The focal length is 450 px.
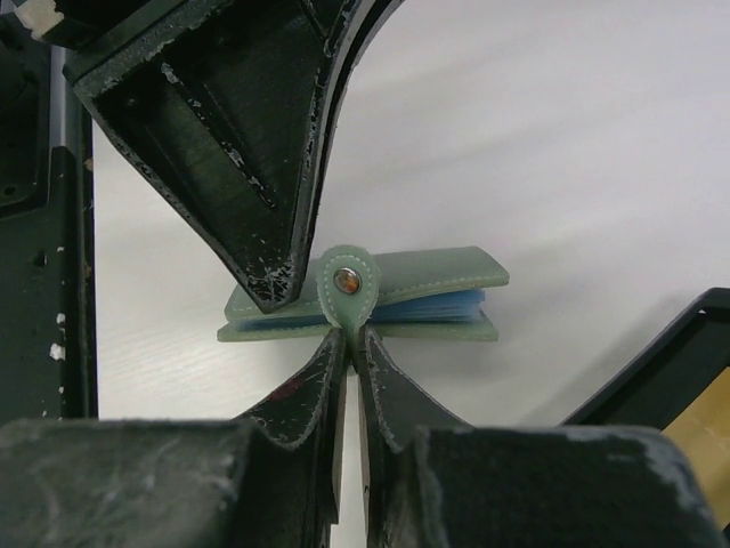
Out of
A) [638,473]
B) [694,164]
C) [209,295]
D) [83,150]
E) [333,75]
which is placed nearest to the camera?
[638,473]

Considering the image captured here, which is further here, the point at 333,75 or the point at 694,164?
the point at 694,164

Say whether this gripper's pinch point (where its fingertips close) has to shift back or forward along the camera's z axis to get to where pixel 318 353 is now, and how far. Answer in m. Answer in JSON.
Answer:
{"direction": "back", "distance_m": 0.031}

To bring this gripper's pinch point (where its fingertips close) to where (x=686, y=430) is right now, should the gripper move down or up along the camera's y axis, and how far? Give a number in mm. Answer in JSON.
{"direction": "down", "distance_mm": 42}

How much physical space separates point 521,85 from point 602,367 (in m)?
0.196

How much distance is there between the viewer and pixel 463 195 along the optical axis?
25.9 centimetres

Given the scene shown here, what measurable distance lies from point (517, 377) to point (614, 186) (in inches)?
5.26

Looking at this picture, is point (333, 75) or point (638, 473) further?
point (333, 75)

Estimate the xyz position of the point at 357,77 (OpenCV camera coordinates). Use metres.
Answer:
(-0.005, -0.140, 0.311)

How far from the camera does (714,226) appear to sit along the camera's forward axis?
0.794 feet

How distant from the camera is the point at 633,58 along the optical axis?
309 mm

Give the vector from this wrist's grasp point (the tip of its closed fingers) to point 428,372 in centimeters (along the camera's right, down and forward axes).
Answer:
(3.3, 2.4, 6.1)

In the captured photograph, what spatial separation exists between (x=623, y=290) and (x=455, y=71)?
0.609 ft

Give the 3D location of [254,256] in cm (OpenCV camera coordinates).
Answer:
(-3.5, -0.7, 14.2)

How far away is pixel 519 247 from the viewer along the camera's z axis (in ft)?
0.791

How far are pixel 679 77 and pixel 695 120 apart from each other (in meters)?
0.041

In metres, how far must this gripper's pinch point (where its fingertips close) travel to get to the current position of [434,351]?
0.077

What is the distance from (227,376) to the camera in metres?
0.213

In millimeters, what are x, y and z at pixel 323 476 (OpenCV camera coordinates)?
(-6, 30, 66)

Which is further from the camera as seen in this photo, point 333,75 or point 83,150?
point 83,150

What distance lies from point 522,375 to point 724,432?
79mm

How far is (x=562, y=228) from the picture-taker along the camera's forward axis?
0.246m

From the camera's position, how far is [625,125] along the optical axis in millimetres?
280

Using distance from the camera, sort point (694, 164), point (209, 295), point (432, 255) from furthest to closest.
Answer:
point (694, 164), point (209, 295), point (432, 255)

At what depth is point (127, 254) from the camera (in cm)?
24.9

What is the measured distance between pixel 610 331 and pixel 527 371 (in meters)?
0.048

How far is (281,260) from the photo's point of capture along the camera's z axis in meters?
0.143
